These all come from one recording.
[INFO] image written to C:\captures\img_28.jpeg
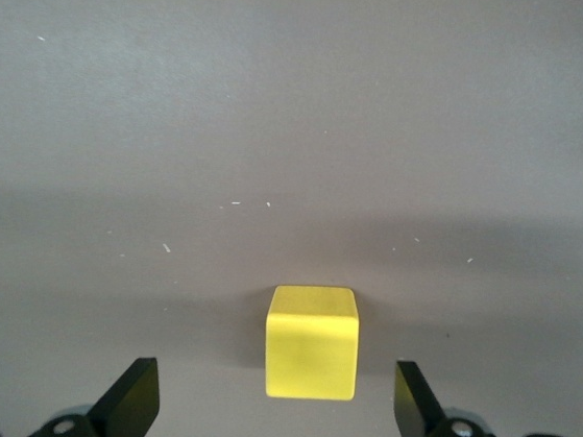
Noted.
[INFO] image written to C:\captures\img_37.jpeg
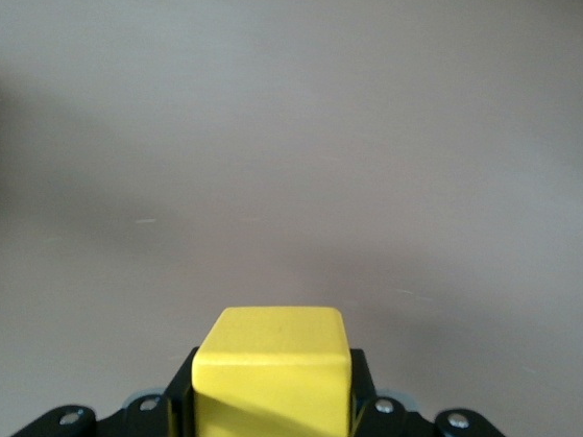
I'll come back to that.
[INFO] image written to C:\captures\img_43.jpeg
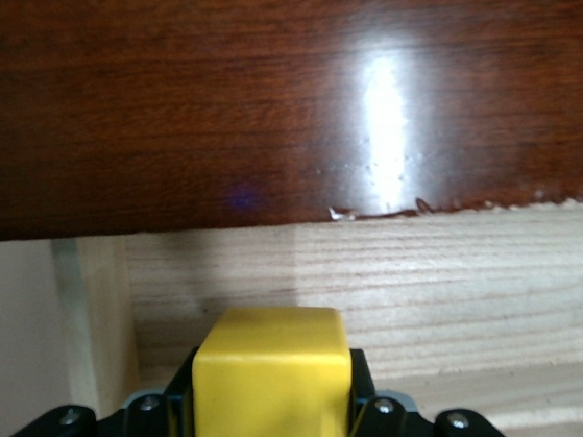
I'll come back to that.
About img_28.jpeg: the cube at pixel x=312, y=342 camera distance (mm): 214
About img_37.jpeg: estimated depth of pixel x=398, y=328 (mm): 398
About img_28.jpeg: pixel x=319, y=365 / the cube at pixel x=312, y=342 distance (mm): 14
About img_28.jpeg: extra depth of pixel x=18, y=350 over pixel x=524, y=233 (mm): 40
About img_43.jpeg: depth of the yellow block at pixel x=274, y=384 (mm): 121
